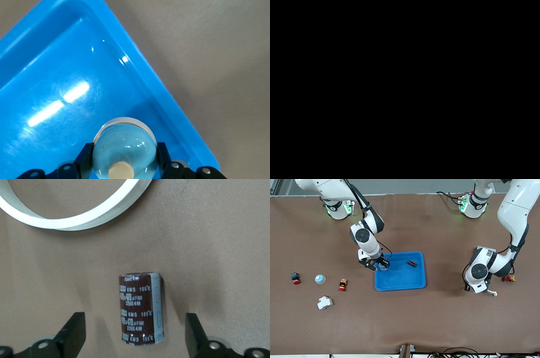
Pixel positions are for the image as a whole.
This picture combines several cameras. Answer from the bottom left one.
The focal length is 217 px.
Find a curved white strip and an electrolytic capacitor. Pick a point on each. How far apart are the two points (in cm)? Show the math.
Curved white strip: at (108, 206), depth ≈ 14.7 cm
Electrolytic capacitor: at (140, 307), depth ≈ 13.7 cm
Offset across the image ≈ 7.0 cm
Depth offset = 14.7 - 13.7 = 1.0 cm
Straight-line distance = sqrt(offset across the image^2 + depth offset^2) = sqrt(7.0^2 + 1.0^2) = 7.1 cm
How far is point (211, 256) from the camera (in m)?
0.16
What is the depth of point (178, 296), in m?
0.16
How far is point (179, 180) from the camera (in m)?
0.16
